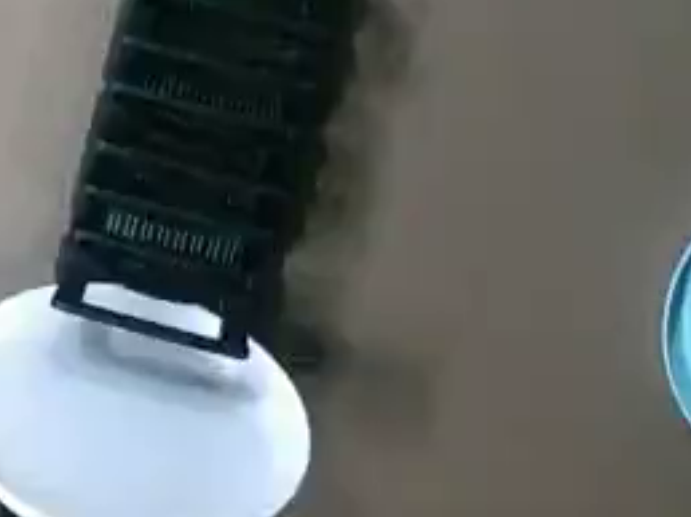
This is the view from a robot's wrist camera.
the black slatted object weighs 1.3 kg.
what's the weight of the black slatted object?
it weighs 1.3 kg.
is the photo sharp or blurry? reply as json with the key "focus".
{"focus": "blurry"}
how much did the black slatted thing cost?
i can't tell its price from the photo.
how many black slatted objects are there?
there is one black slatted object.
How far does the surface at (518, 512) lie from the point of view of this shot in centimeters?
Roughly 64.7 centimeters.
